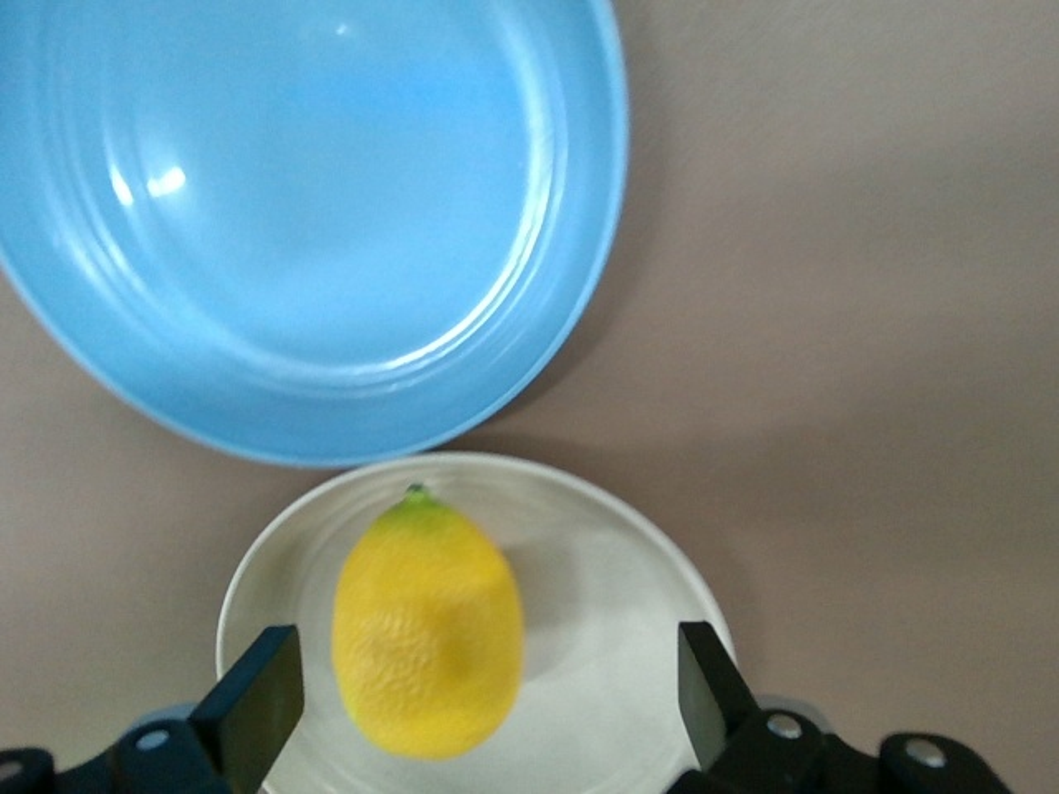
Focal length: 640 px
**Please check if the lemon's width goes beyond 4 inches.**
No.

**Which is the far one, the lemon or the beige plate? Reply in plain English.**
The beige plate, it's more distant.

